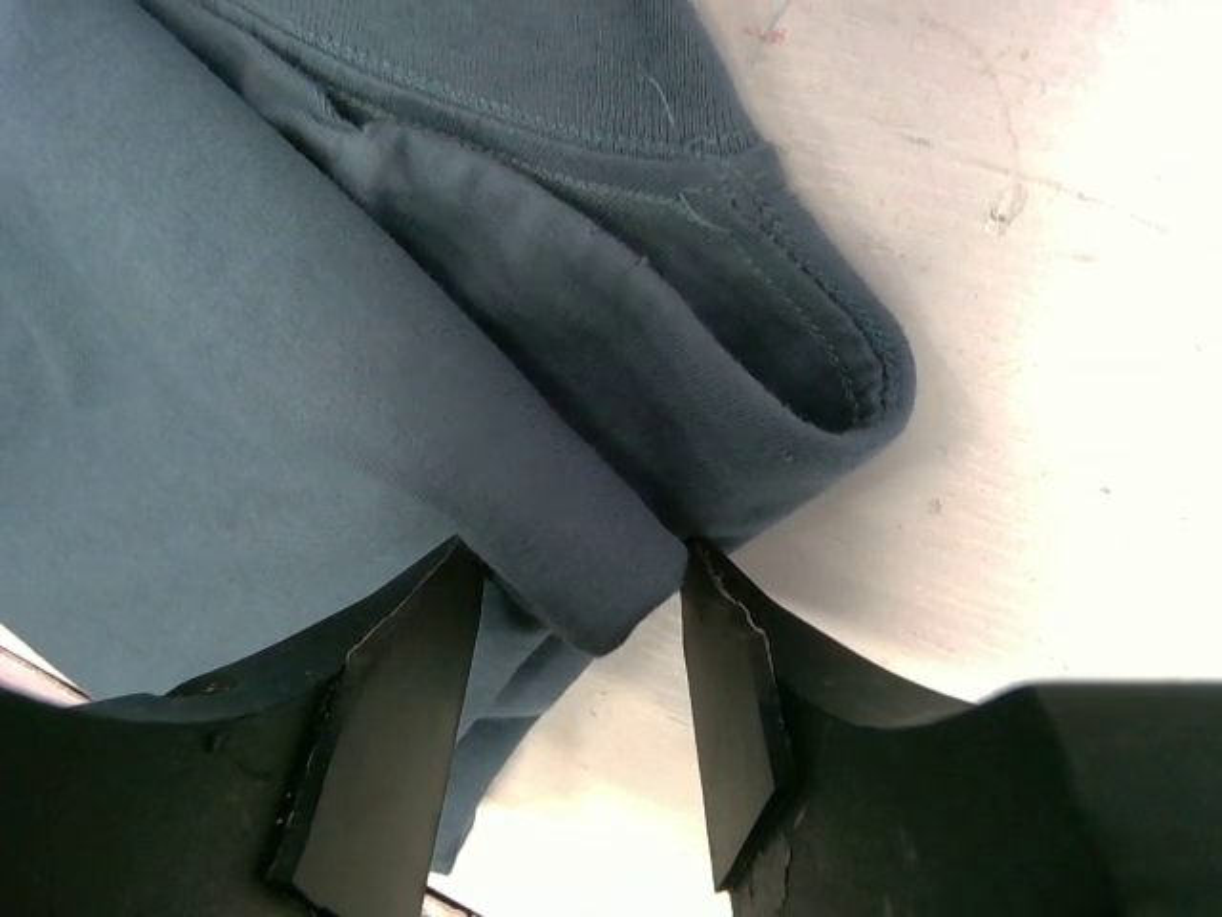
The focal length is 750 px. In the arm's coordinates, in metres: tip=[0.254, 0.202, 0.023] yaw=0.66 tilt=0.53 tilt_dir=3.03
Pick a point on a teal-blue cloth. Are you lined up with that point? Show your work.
Teal-blue cloth: pixel (375, 277)
Spot straight below the gripper: (580, 553)
Error right in the image ≈ -0.035 m
Error up in the image ≈ 0.053 m
Image right, in the arm's axes = (cos(yaw), sin(yaw)) = (cos(0.66), sin(0.66)) = (0.790, 0.613)
Image up, in the arm's axes = (-sin(yaw), cos(yaw)) = (-0.613, 0.790)
Move = error right × image right + error up × image up = -0.035 × (0.790, 0.613) + 0.053 × (-0.613, 0.790) = (-0.060, 0.020) m
New position = tip + move = (0.254, 0.202) + (-0.060, 0.020) = (0.194, 0.222) m
Distance to move = √((-0.060)² + 0.020²) = 0.063 m
Lined up (within 0.02 m)? 0.063 ≥ 0.02, so no
